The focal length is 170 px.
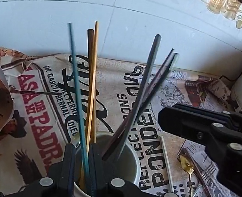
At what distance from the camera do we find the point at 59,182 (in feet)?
0.23

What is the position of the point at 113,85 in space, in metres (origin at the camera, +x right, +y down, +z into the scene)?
(-0.017, -0.029, 0.395)

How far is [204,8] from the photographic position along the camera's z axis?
330 mm

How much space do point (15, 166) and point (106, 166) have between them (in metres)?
0.21

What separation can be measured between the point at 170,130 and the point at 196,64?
1.385 feet

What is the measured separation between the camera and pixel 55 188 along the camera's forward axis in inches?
2.71

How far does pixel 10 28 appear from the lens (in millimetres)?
251

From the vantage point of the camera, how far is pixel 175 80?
0.49 metres

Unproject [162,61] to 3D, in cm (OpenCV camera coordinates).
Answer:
(11.2, -9.5, 43.2)

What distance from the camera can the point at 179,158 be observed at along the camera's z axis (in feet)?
1.08

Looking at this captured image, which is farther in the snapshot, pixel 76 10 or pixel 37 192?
pixel 76 10

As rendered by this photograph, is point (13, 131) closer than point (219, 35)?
Yes

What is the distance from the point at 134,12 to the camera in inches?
12.08

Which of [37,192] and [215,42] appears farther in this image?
[215,42]

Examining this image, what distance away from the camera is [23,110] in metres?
0.28

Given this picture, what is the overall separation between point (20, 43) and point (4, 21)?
0.193ft

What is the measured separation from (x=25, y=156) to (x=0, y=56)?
0.17 m
